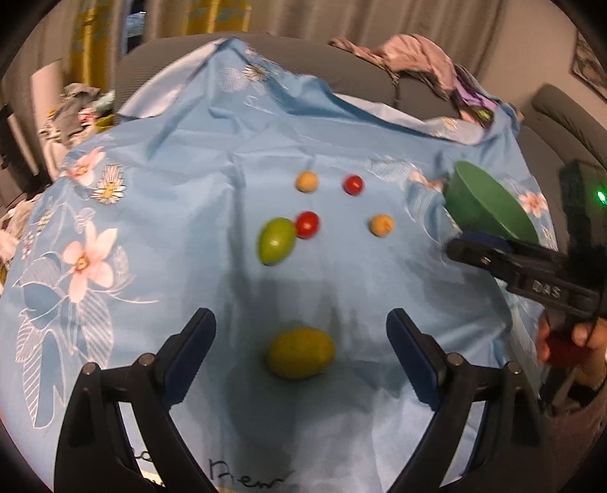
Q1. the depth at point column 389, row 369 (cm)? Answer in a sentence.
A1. From where the picture was taken, point column 389, row 369 is about 15.4 centimeters away.

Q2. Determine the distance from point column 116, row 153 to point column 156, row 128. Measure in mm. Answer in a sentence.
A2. The actual distance between point column 116, row 153 and point column 156, row 128 is close to 101 millimeters.

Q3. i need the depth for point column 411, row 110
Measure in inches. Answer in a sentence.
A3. Point column 411, row 110 appears at a camera distance of 21.5 inches.

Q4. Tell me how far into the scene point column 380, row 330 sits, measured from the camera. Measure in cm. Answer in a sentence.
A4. The estimated depth of point column 380, row 330 from the camera is 18.3 centimeters.

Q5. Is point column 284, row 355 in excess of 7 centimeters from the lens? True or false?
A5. true

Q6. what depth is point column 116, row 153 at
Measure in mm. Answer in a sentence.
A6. From the lens, point column 116, row 153 is about 231 millimeters away.

